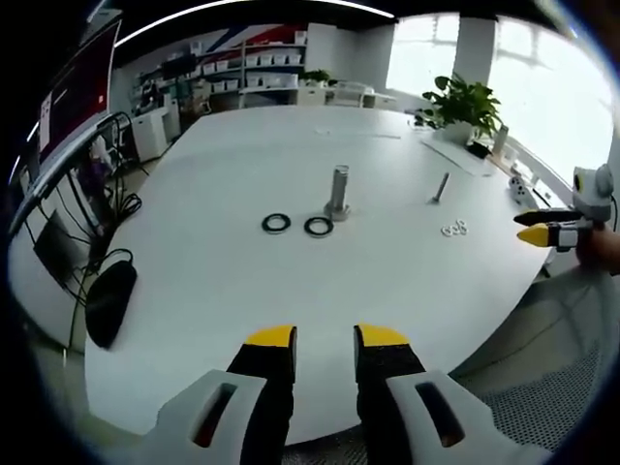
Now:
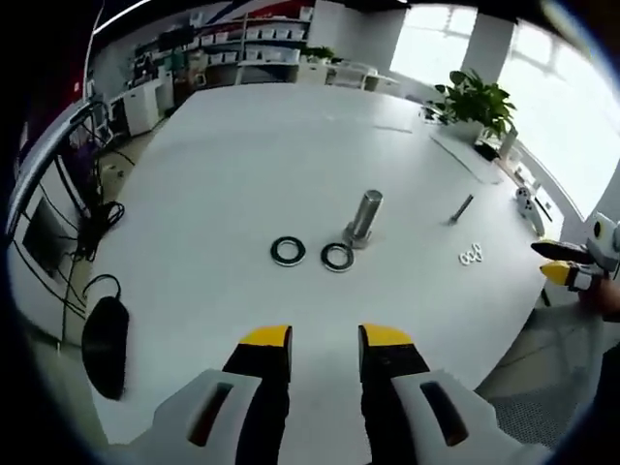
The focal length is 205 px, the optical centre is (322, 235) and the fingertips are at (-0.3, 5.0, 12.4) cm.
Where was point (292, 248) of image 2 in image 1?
[279, 221]
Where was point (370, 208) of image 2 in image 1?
[342, 181]
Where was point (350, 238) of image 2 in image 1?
[330, 212]
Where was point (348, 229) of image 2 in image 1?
[328, 204]
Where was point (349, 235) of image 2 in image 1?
[329, 210]
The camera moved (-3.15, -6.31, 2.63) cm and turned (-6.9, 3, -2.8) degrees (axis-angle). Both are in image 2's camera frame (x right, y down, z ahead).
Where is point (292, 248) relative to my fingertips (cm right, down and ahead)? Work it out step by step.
Same point in image 1: (279, 221)
Lens distortion: small
With the camera's turn undone = (279, 221) rotated by (6.9, -3, 2.8) degrees = (268, 193)
Shift in y = 193 - 248 = -55 px
Pixels from centre = 193 - 235 = -42 px
Depth = (focal length * move down - pixels from centre * move ahead) / shift = (205 * (-6.31) - (-42) * 2.63) / (-55) = (-1293.55 - (-110.46)) / (-55) = -1183.09 / (-55) = 21.5 cm
Right of the camera = (x - centre x) * depth / focal length = (292 - 322) * 21.5 / 205 = -3.1 cm
Down from the camera = (y - centre y) * depth / focal length = (248 - 235) * 21.5 / 205 = 1.4 cm
Offset = (right, down, depth) - fingertips = (-3.1, 1.4, 21.5) - (-0.3, 5.0, 12.4) = (-2.8, -3.6, 9.1) cm
Between the fingers? no
